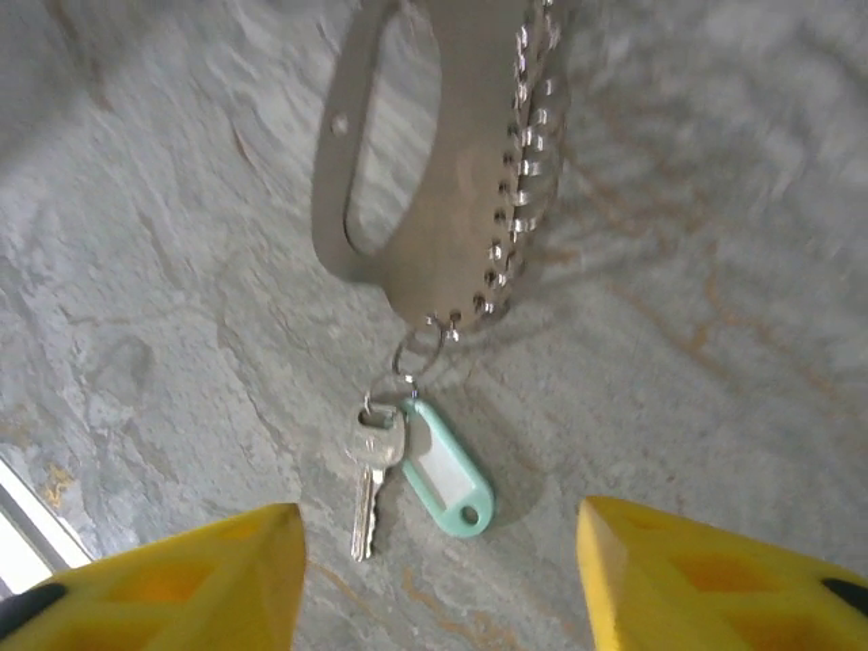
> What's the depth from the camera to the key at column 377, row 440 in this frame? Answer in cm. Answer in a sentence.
Looking through the camera, the key at column 377, row 440 is about 18.1 centimeters away.
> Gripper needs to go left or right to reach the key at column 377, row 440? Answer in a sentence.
The side of the gripper that the key at column 377, row 440 is on is the left.
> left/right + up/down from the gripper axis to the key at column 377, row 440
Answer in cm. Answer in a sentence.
The alignment correction needed for the key at column 377, row 440 in the gripper's own frame is 2.1 centimeters to the left and 4.0 centimeters down.
